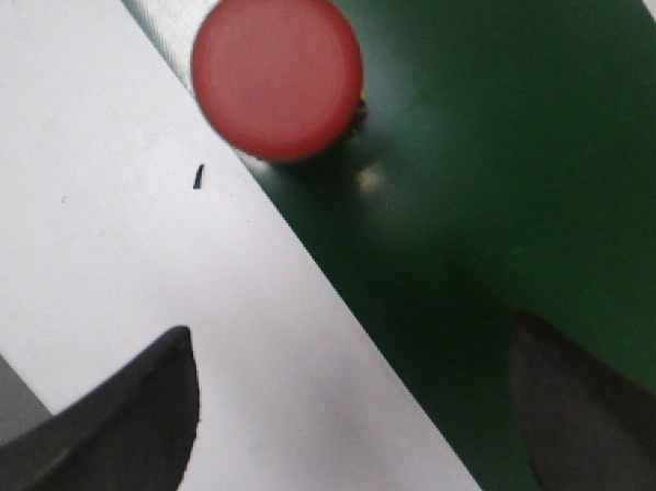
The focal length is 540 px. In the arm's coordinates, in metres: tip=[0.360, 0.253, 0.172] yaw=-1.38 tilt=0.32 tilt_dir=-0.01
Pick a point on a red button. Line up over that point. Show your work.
Red button: at (279, 69)
Going straight down, the gripper lands at: (344, 292)
Gap right in the picture ~ -0.014 m
Gap up in the picture ~ 0.057 m
Picture right, in the arm's axes = (cos(yaw), sin(yaw)) = (cos(-1.38), sin(-1.38)) = (0.190, -0.982)
Picture up, in the arm's axes = (-sin(yaw), cos(yaw)) = (0.982, 0.190)
Move = gap right * picture right + gap up * picture up = -0.014 * (0.190, -0.982) + 0.057 * (0.982, 0.190) = (0.053, 0.025) m
Goal = tip + move = (0.360, 0.253) + (0.053, 0.025) = (0.413, 0.278) m
Length of the move = sqrt(0.053**2 + 0.025**2) = 0.059 m
Already lined up (within 0.02 m)? 0.059 >= 0.02, so no
